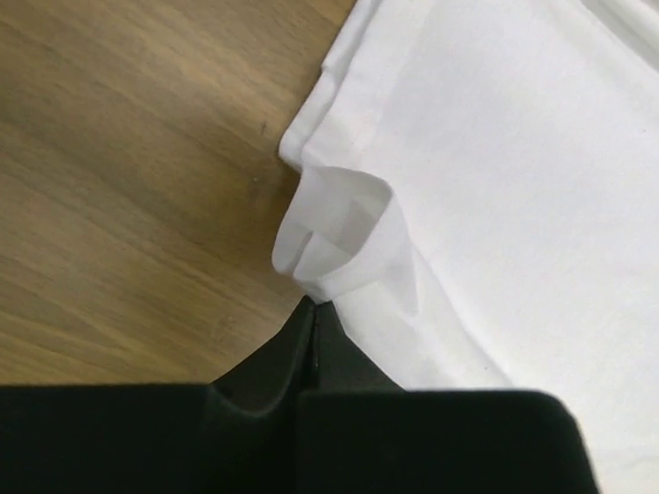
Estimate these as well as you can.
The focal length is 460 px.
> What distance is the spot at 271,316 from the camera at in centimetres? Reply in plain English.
Approximately 19.9 cm.
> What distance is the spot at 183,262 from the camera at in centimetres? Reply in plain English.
About 18.5 cm.
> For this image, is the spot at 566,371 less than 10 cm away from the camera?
no
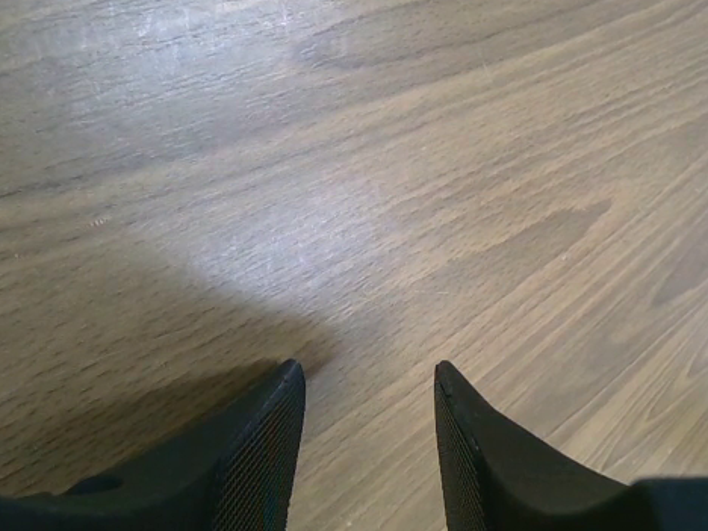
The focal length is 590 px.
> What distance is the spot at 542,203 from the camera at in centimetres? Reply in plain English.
Approximately 20.6 cm.
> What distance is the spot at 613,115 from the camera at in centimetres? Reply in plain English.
About 22.4 cm.
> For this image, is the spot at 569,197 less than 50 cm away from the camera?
yes
